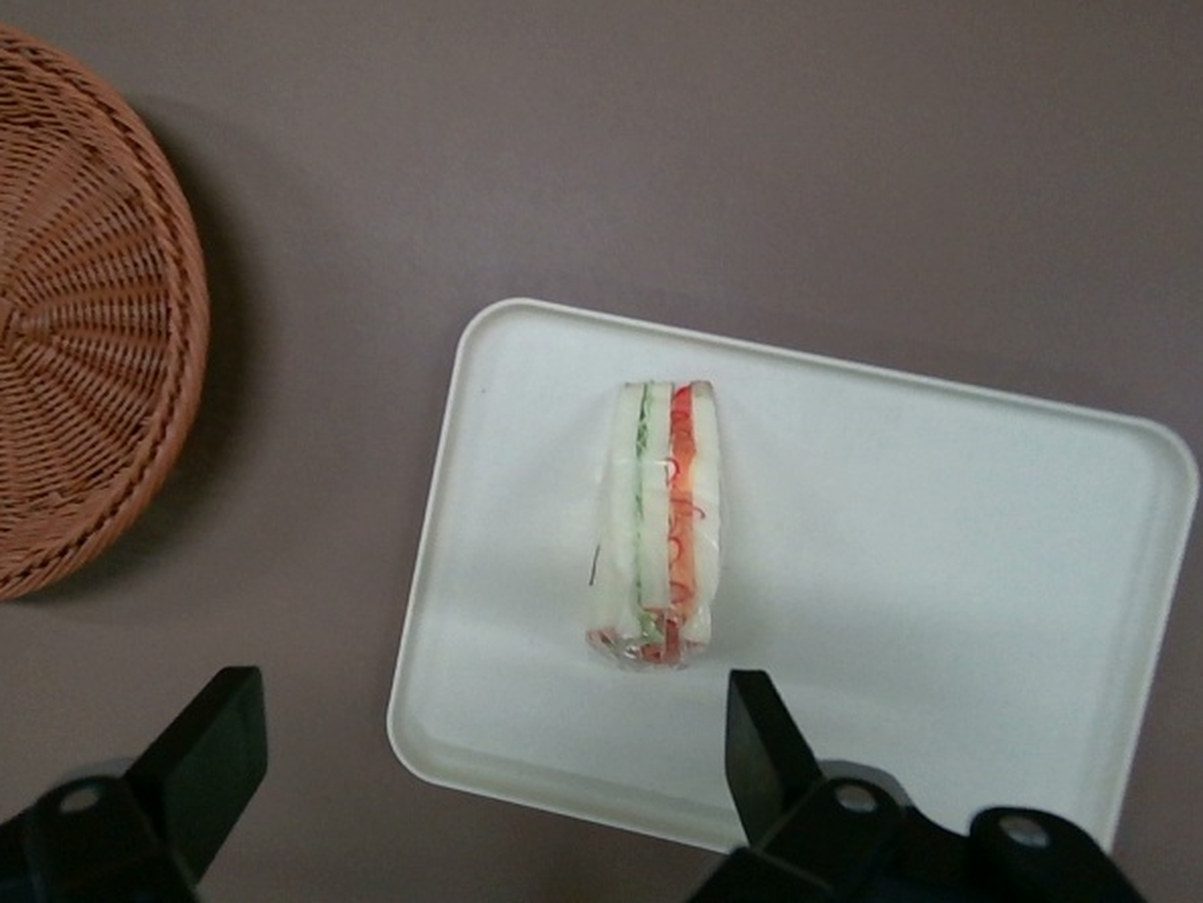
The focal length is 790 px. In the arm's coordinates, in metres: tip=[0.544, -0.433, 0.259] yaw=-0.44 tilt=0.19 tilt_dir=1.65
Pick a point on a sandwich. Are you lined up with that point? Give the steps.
Sandwich: at (661, 523)
Where the gripper would land: (581, 525)
Gap right in the picture: about 0.040 m
Gap up in the picture: about 0.009 m
Picture right, in the arm's axes = (cos(yaw), sin(yaw)) = (cos(-0.44), sin(-0.44)) = (0.905, -0.426)
Picture up, in the arm's axes = (-sin(yaw), cos(yaw)) = (0.426, 0.905)
Move = gap right * picture right + gap up * picture up = 0.040 * (0.905, -0.426) + 0.009 * (0.426, 0.905) = (0.040, -0.009) m
Target = tip + move = (0.544, -0.433) + (0.040, -0.009) = (0.584, -0.442) m
Length of the move = sqrt(0.040^2 + (-0.009)^2) = 0.041 m
Lined up (within 0.02 m)? 0.041 >= 0.02, so no
